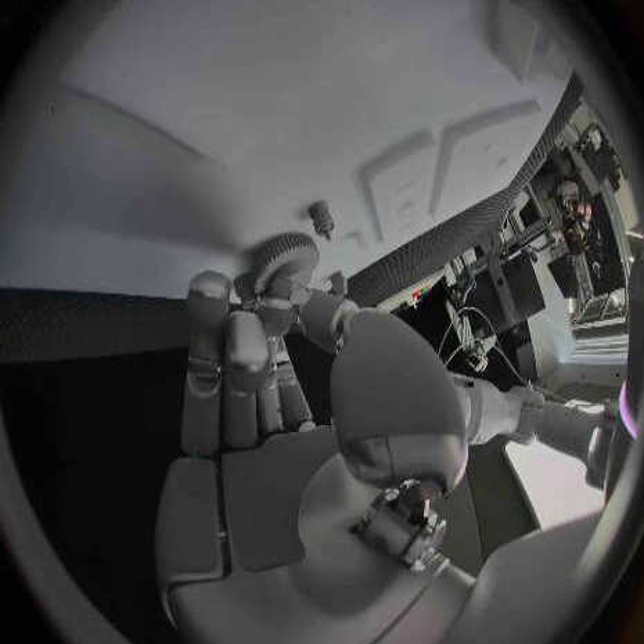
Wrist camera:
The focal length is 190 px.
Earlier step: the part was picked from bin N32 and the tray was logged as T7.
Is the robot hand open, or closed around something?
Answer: Closed around something
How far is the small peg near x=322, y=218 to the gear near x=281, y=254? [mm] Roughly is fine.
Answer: 34 millimeters
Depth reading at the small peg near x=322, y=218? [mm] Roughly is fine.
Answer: 112 millimeters
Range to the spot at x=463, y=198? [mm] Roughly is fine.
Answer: 168 millimeters
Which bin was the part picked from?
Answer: Bin N32
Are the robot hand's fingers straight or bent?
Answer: Bent
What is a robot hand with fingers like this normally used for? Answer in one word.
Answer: Grasping
